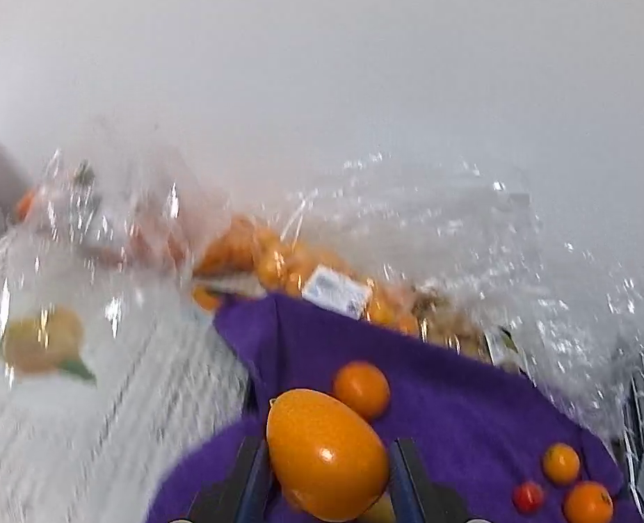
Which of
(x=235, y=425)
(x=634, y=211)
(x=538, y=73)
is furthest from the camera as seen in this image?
(x=634, y=211)

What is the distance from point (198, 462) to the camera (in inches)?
6.63

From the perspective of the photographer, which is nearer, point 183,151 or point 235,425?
point 235,425

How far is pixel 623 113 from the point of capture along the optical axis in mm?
443

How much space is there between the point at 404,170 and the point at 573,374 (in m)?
0.28

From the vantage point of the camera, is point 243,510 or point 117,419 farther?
point 117,419

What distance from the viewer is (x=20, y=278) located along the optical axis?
224 mm

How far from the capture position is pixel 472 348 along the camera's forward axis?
39.3cm

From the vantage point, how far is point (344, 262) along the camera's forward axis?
0.42 meters

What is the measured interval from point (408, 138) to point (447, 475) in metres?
0.35

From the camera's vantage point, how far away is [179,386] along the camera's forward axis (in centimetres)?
25.3

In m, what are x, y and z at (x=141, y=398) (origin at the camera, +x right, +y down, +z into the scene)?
(-0.109, 0.078, 0.230)

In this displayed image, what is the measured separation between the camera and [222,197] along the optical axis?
1.563 ft

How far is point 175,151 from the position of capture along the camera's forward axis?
0.46m

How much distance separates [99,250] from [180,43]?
0.26 meters

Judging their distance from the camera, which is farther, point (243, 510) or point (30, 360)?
point (30, 360)

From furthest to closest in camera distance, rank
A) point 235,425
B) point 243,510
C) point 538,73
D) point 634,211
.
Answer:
point 634,211 → point 538,73 → point 235,425 → point 243,510

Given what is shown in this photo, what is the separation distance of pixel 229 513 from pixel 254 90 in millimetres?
435

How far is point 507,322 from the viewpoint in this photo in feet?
1.31

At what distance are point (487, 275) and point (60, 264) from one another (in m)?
0.40

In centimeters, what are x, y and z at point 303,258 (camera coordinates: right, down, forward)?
(-1.8, -0.3, 41.4)

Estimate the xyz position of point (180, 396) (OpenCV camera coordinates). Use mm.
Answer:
(-88, 81, 244)

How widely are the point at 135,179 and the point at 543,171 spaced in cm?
45.4
